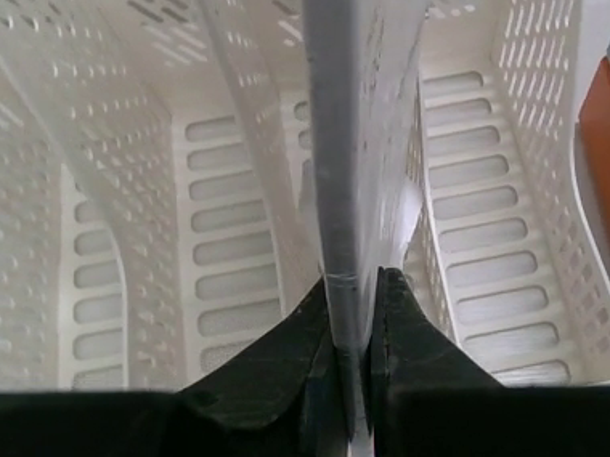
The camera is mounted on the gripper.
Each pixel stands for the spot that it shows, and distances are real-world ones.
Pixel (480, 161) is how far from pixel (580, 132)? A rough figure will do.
~3 in.

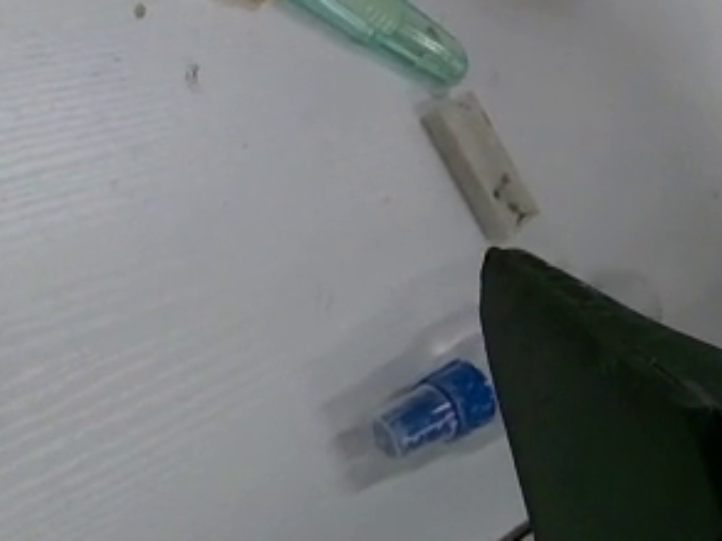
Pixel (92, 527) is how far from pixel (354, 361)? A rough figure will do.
~4 in.

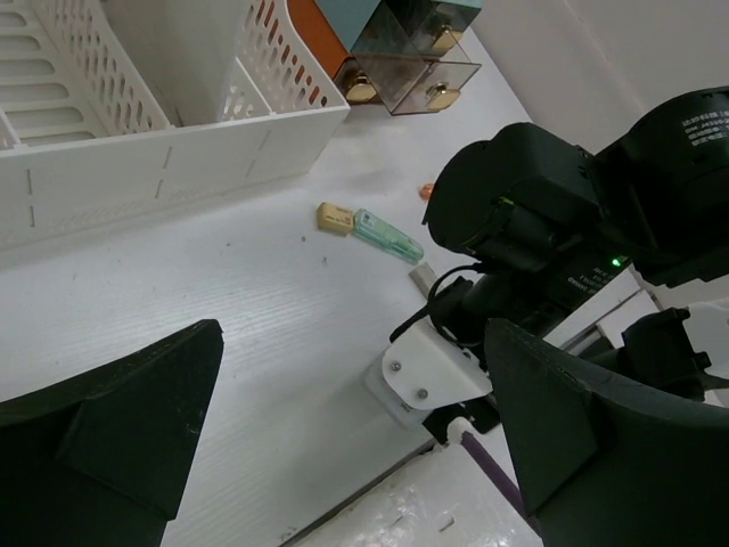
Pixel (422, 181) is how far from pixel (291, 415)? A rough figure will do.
~13 in.

